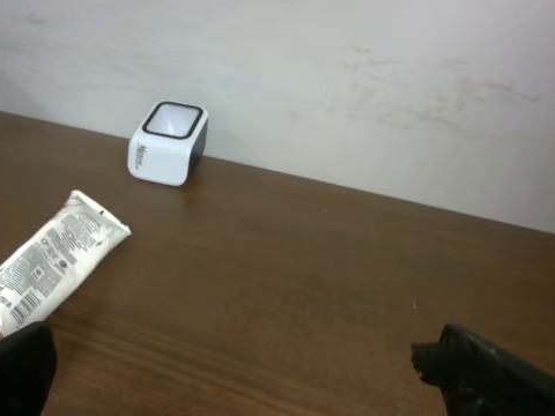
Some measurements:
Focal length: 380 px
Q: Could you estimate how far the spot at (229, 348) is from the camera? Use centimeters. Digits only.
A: 30.3
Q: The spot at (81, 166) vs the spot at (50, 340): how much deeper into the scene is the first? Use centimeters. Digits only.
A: 44.2
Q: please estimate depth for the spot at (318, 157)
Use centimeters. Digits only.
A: 61.5
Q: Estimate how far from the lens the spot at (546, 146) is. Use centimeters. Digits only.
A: 55.1
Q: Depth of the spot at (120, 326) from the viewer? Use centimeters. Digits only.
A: 29.9
